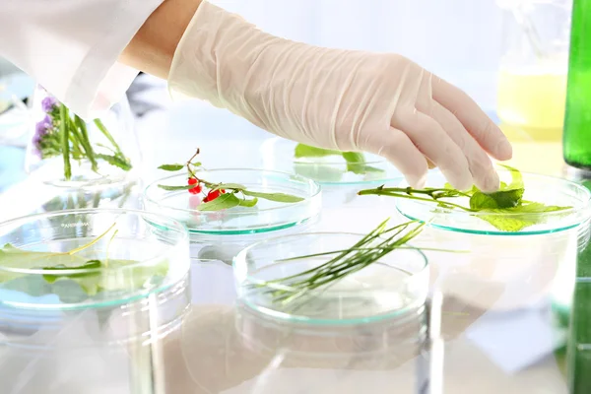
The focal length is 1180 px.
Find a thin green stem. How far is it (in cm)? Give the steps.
Position in the image: (414, 198)
Endpoints: (360, 191), (475, 211)
Size in pixels = √((475 - 360)² + (211 - 191)²) = 117 px
Actual size ≈ 6.9 cm
Distance from the camera = focal length × actual size / size in pixels = 1180 × 6.9 / 117 = 69.6 cm
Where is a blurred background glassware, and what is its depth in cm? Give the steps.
Position in the image: (101, 144)
Endpoints: (30, 138), (141, 157)
Size in pixels = √((141 - 30)² + (157 - 138)²) = 113 px
Actual size ≈ 7.8 cm
Distance from the camera = focal length × actual size / size in pixels = 1180 × 7.8 / 113 = 81.5 cm
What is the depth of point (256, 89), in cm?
68.4
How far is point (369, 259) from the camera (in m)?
0.60
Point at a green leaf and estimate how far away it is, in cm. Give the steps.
Position in the image: (518, 219)
Endpoints: (480, 218), (569, 207)
Size in pixels = √((569 - 480)² + (218 - 207)²) = 90 px
Actual size ≈ 5.1 cm
Distance from the camera = focal length × actual size / size in pixels = 1180 × 5.1 / 90 = 66.9 cm
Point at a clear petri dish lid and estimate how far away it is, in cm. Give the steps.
Position in the image: (336, 297)
Endpoints: (235, 274), (426, 290)
Size in pixels = √((426 - 235)² + (290 - 274)²) = 192 px
Actual size ≈ 9.5 cm
Distance from the camera = focal length × actual size / size in pixels = 1180 × 9.5 / 192 = 58.4 cm
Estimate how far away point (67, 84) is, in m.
0.69
